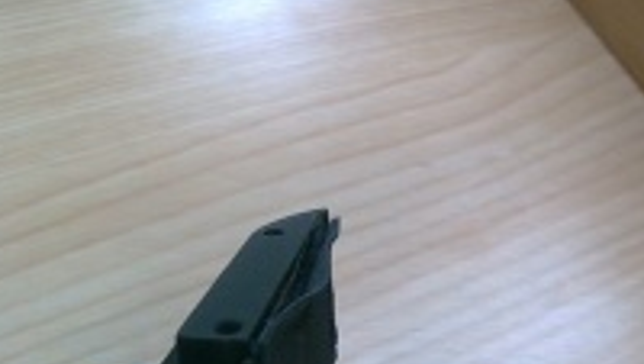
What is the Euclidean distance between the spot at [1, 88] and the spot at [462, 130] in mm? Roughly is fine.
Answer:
about 111 millimetres
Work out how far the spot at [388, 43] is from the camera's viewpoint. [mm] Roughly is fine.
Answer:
about 193 millimetres
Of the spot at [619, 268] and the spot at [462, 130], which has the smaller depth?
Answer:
the spot at [619, 268]
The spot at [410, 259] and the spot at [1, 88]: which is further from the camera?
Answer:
the spot at [1, 88]
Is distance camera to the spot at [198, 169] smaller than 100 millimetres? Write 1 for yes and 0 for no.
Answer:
0
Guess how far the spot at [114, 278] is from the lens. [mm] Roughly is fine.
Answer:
about 152 millimetres
